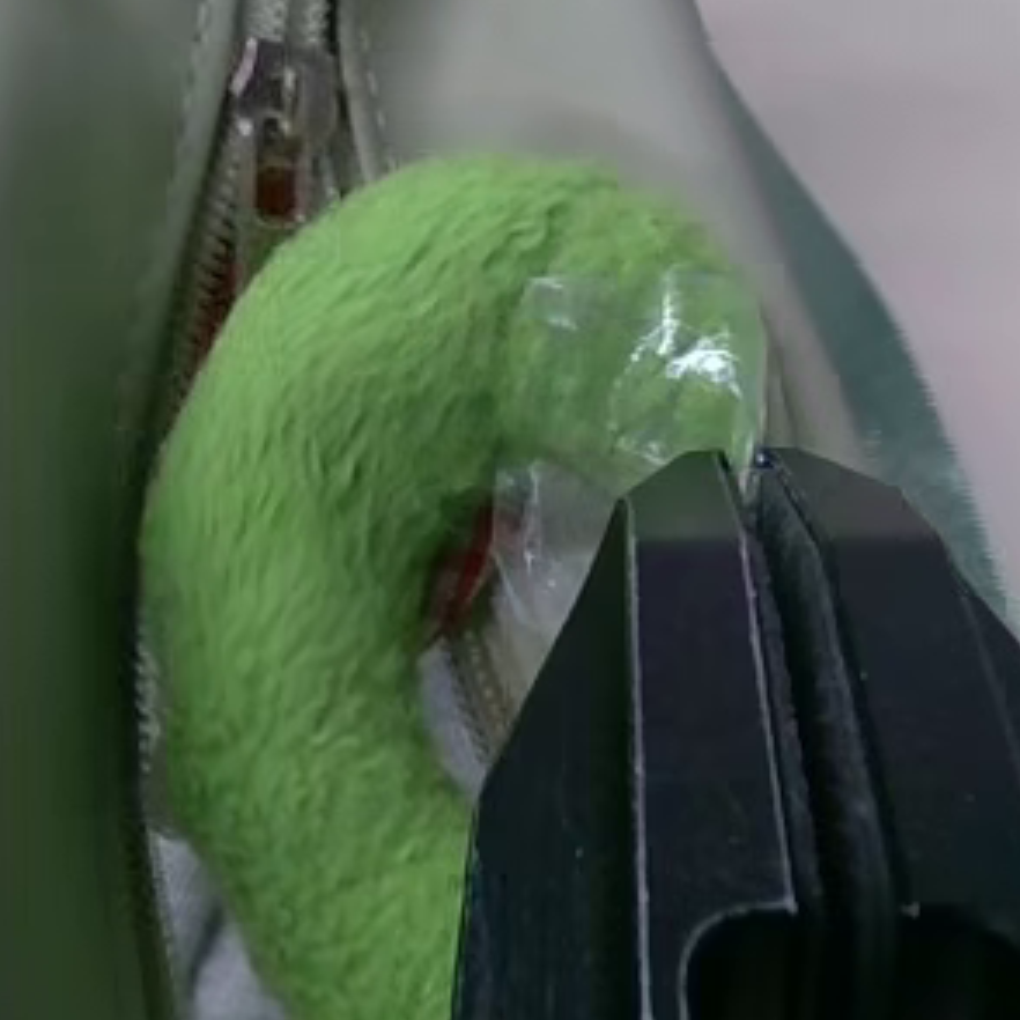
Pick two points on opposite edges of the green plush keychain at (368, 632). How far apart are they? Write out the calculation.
Physical size ≈ 6.1 cm
Opposite edges: (236, 916), (586, 169)
Apparent size = sqrt((586 - 236)^2 + (916 - 169)^2) = 825 px
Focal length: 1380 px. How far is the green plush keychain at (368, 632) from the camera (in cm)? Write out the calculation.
Distance = focal length * physical size / apparent size = 1380 * 6.1 / 825 = 10.2 cm
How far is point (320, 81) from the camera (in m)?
0.121
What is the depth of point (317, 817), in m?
0.095
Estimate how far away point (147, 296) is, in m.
0.107
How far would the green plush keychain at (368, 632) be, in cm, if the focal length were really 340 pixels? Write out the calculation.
Distance = focal length * physical size / apparent size = 340 * 6.1 / 825 = 2.5 cm
